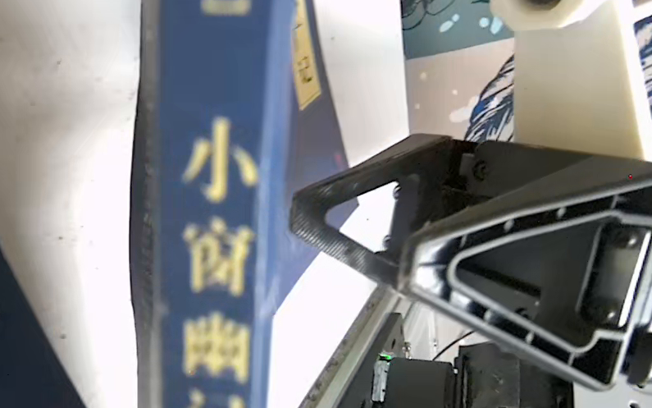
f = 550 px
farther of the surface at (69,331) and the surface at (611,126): the surface at (611,126)
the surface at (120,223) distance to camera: 8.1 inches
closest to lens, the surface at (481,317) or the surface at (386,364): the surface at (481,317)
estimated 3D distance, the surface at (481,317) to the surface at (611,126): 3.3 inches
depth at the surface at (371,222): 9.4 inches
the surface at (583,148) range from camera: 8.8 inches
